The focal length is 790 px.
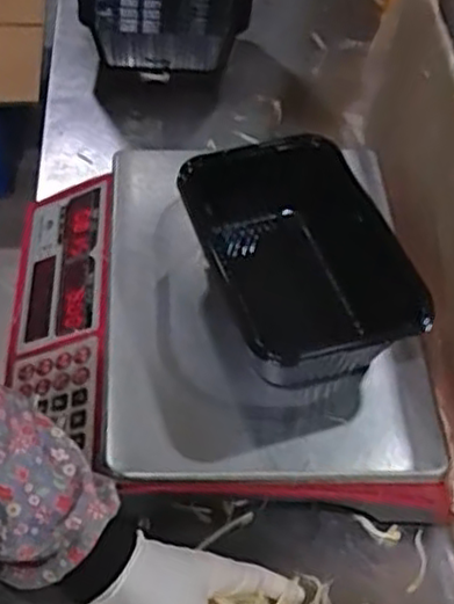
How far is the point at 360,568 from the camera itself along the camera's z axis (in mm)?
571

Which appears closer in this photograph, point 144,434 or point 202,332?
point 144,434

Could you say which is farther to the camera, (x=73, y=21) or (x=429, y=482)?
(x=73, y=21)

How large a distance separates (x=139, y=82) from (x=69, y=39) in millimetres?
118

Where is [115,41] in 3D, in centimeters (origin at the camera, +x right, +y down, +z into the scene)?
(-12.2, -28.3, 85.8)

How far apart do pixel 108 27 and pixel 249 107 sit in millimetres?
172

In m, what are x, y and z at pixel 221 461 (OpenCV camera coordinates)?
(-0.004, 0.101, 0.495)

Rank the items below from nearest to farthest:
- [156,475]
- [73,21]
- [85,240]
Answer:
[156,475] → [85,240] → [73,21]

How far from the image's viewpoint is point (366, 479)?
50.7cm

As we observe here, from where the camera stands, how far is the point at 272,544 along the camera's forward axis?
0.575 meters

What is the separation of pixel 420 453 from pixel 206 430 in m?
0.137

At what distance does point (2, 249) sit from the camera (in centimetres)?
178.1

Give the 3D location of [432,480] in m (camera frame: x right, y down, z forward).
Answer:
(0.129, 0.114, 0.511)

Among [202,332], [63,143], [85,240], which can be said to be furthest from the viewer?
[63,143]

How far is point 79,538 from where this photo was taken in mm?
425

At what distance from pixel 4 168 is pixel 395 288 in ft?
4.748

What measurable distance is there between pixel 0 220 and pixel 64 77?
3.331ft

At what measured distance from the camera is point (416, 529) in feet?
1.948

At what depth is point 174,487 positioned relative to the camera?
19.77 inches

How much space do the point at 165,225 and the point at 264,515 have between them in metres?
0.233

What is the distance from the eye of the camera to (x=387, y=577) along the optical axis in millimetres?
567

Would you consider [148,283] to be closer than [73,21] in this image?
Yes

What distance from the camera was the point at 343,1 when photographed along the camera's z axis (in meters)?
1.025
